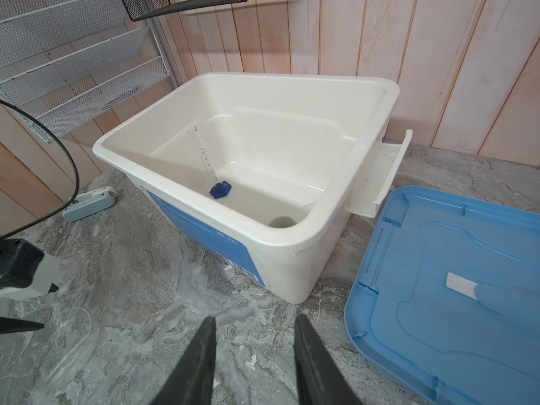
Between the dish near column 65, row 343 and the white bin near column 226, row 224, the end-of-arm tool is nearest to the white bin.
From where the picture was taken, the blue-based cylinder near column 207, row 161 is about 46.0 cm away.
Relative to the gripper, the blue-based cylinder near column 207, row 161 is on the left.
